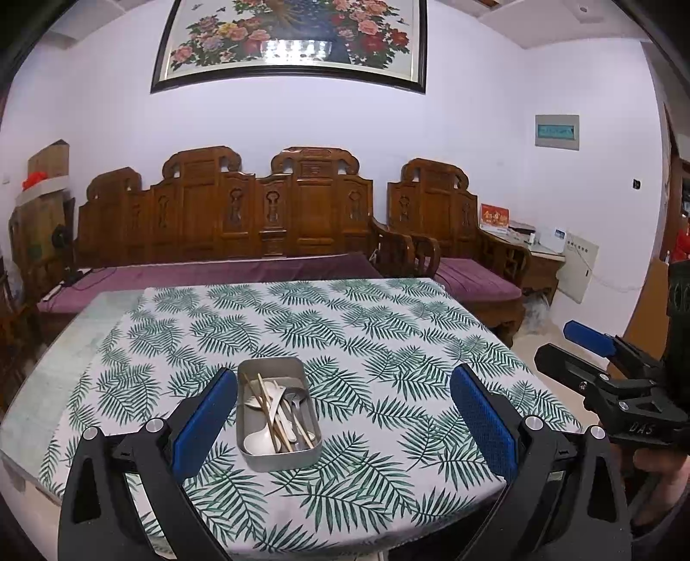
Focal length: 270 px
Check whether the distance from the camera to the point at [311, 198] exceeds 100 inches.
A: Yes
B: No
B
How far is the grey metal tin at [278, 412] from me, looking through this camera?
A: 16.0 inches
B: 10.6 inches
C: 24.0 inches
A
Give me the depth of the point at [326, 220].
A: 60.2 inches
B: 106.2 inches
A
does the point at [488, 197] exceed 30 inches in distance from the camera
A: Yes
B: No
A
So how far away from us is the point at [261, 304] in this picture?
A: 30.2 inches
B: 14.0 inches
A
The point at [277, 347] closer than 40 inches to the lens?
A: Yes
B: No
A
the camera and the point at [460, 275] more than 20 inches apart?
A: Yes
B: No
A
The point at [417, 471] is how far from the camera?
A: 13.0 inches
B: 27.4 inches
A
